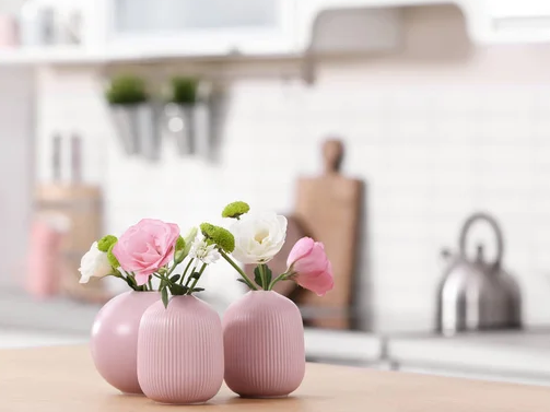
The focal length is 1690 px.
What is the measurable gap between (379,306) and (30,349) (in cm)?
232

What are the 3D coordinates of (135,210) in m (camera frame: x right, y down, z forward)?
(-0.49, 0.02, 5.97)

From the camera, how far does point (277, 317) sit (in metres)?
2.38

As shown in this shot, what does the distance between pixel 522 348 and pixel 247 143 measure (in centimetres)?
172

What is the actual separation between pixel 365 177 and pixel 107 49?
3.07ft

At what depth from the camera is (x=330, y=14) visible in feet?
16.4

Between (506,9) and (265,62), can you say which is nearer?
(506,9)

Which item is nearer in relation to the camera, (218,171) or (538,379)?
(538,379)

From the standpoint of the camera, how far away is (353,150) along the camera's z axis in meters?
5.38

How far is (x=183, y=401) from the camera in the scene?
2.32 meters

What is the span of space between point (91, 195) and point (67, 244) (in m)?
0.19

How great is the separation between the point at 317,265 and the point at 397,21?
9.58 ft

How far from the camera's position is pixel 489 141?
5.09 m

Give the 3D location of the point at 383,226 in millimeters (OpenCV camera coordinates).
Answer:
(341, 66, 5324)

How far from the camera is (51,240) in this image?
597 centimetres

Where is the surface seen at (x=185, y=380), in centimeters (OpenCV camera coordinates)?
(-12, 24, 230)

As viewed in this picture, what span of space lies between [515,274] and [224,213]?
2.77m

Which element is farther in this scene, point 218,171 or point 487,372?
point 218,171

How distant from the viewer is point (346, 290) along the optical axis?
17.4 feet

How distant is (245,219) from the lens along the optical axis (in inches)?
93.3

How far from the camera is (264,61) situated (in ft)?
18.3
